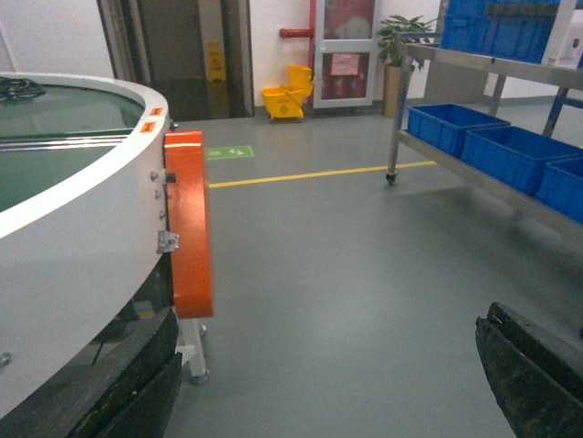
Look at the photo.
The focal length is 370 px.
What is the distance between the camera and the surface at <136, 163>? 71.4cm
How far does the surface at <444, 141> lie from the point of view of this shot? 202.8cm
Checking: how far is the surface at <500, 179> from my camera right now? 169.7cm
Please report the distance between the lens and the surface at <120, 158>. 69.8cm
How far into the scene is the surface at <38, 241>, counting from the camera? 50.4cm
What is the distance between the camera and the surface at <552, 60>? 143.8cm
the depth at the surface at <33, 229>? 49.6cm
